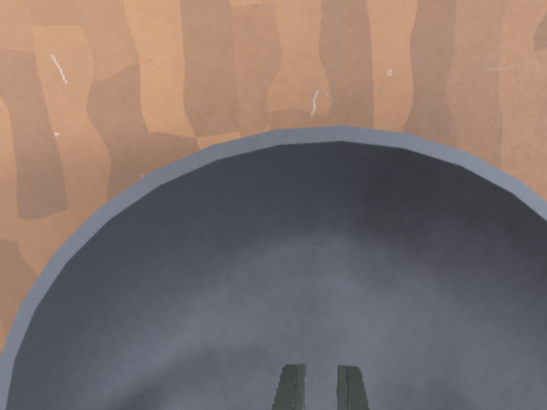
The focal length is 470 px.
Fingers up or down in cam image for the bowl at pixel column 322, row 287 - Up.
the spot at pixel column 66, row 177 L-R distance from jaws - 2.9 in to the left.
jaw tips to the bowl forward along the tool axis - 0.9 in.
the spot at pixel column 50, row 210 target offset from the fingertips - 3.1 in to the left, then 1.4 in up, then 1.0 in forward.
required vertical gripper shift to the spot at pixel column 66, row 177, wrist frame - 1.7 in up.
